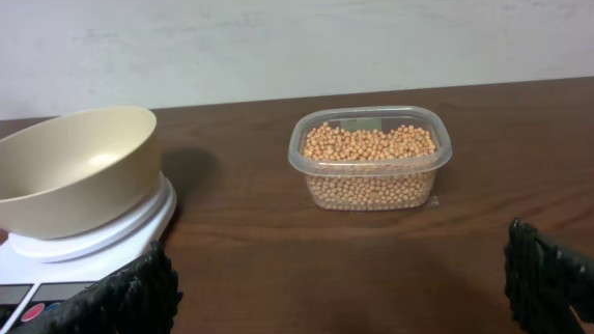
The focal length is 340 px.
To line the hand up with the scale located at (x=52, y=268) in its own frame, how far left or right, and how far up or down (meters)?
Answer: left: 0.245; down: 0.147
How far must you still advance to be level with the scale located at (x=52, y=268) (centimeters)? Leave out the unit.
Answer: 15.0
